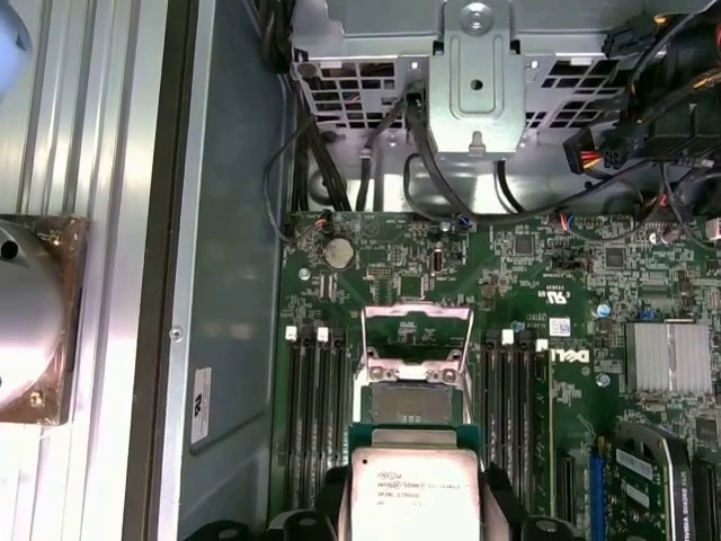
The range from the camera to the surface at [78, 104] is 31 centimetres.
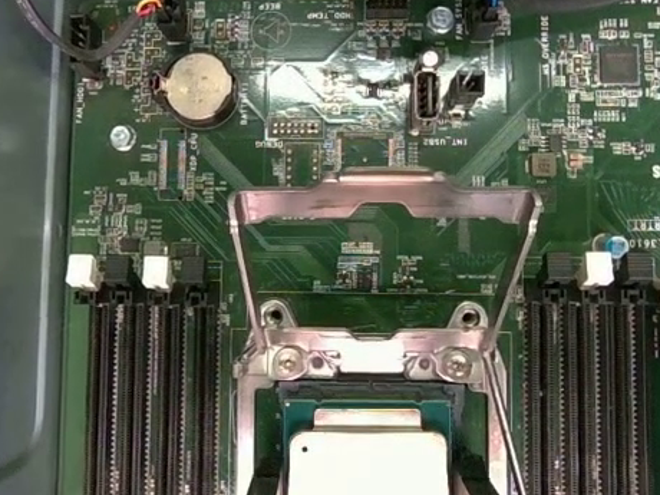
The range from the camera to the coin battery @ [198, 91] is 16 centimetres.
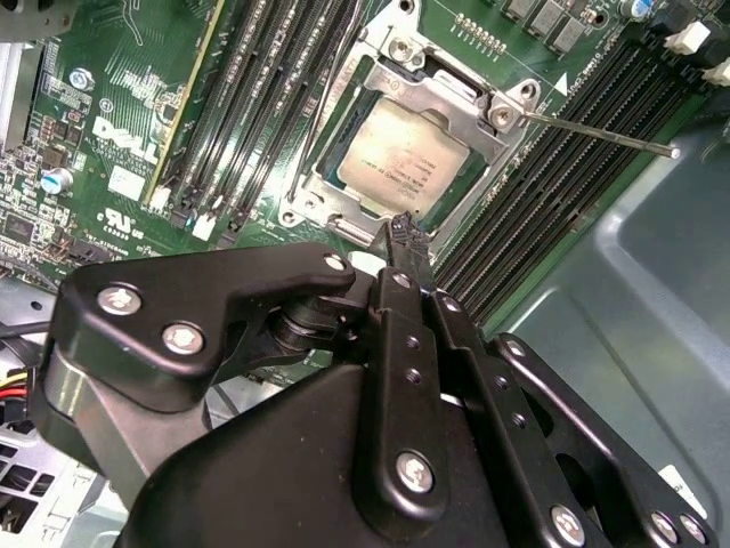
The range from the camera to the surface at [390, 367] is 8 centimetres.
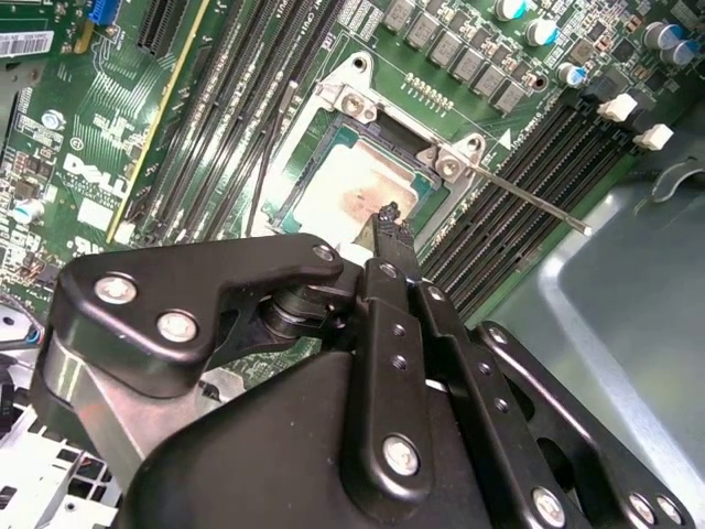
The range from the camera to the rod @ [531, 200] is 17 centimetres.
